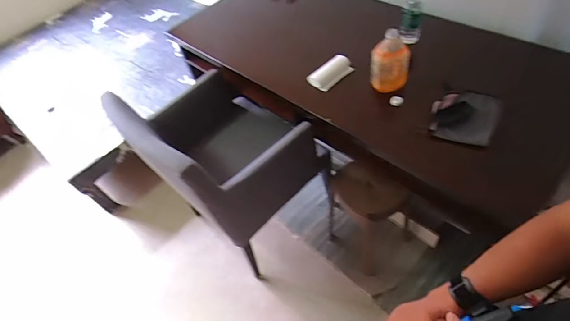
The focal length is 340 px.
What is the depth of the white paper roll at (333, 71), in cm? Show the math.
Endpoints: (312, 86), (349, 59)
Actual span ≈ 16.2 cm
Span in pixels = sqrt((349 - 312)^2 + (86 - 59)^2) = 46 px
Depth = focal length * actual span / span in pixels = 340 * 16.2 / 46 = 119.7 cm
